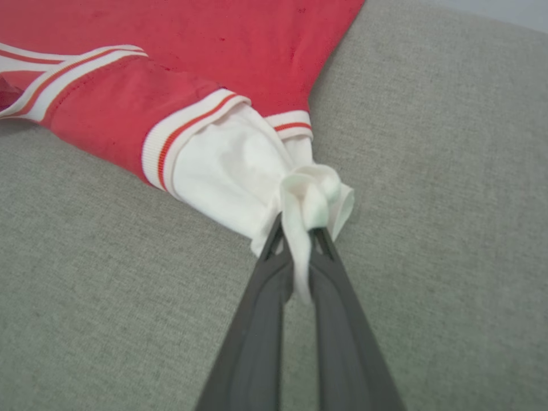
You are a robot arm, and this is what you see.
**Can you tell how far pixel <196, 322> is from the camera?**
13.8 cm.

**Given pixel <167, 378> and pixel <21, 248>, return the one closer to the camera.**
Pixel <167, 378>.

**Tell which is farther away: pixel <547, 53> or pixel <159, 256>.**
Pixel <547, 53>.

